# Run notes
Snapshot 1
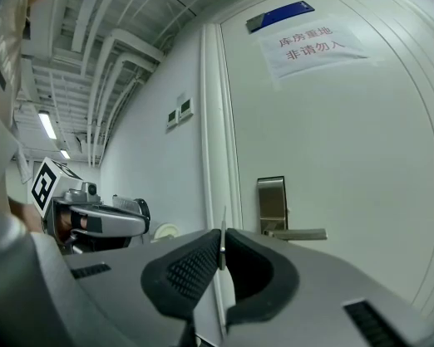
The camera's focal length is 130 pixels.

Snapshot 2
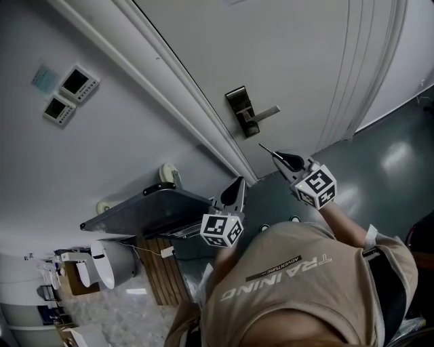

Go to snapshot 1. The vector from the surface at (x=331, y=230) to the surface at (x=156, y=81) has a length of 1320 mm.
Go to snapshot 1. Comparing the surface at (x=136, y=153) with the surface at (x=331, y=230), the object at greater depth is the surface at (x=136, y=153).
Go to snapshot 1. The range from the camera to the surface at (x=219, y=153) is 395 mm.
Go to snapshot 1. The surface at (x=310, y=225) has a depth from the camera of 240 mm.
